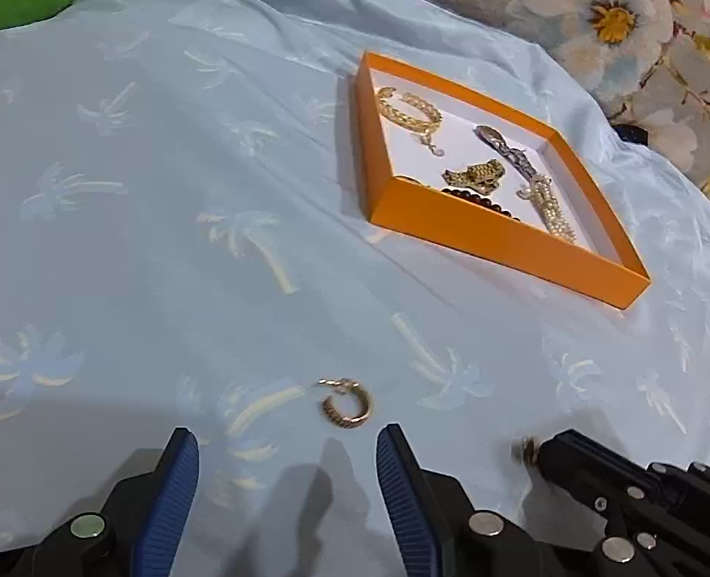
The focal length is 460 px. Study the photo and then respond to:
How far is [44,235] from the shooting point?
0.515ft

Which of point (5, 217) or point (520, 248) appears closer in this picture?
point (5, 217)

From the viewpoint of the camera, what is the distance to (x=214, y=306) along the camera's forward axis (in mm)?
167

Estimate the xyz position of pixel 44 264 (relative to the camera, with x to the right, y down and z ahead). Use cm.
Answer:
(-11.7, -1.1, 14.8)

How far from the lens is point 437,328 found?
20.4 centimetres

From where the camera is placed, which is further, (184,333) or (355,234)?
(355,234)

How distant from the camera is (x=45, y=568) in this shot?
5.3 cm

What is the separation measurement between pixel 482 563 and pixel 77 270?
0.16 m

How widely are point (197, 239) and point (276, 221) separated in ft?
0.13

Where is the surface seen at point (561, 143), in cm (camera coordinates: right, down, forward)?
(20.2, -13.9, 40.1)

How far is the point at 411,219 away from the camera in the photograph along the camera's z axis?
23.8cm

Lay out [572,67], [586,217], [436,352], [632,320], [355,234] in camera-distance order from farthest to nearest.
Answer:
[572,67] > [586,217] > [632,320] > [355,234] > [436,352]

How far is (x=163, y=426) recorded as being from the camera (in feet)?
0.42

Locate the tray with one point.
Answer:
(503,236)

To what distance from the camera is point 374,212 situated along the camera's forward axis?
235mm

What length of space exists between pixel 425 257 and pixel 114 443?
17.2cm

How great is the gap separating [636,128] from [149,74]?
0.64 metres

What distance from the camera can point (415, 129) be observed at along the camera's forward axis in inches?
13.56

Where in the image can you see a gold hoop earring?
(347, 409)
